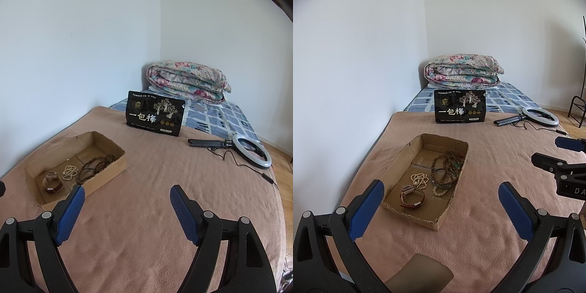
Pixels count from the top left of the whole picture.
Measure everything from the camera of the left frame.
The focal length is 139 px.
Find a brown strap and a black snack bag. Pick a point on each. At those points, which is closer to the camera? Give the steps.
Brown strap: pixel (51, 182), depth ≈ 33.9 cm
Black snack bag: pixel (155, 113), depth ≈ 53.7 cm
Depths: 33.9 < 53.7
Closer to the camera: brown strap
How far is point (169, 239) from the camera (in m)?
0.235
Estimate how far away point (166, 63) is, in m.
0.968
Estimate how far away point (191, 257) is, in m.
0.196
